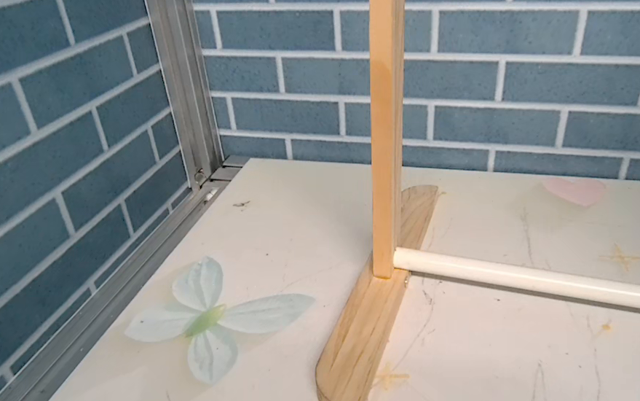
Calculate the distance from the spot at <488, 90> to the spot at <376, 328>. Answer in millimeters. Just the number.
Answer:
266
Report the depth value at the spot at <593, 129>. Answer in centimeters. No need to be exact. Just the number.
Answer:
44
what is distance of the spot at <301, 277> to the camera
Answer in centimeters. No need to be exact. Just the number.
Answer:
35
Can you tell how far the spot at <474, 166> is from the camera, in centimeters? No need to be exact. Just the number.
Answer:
49
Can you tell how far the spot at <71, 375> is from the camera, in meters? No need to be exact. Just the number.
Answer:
0.29
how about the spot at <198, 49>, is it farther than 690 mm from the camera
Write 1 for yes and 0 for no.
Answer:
0
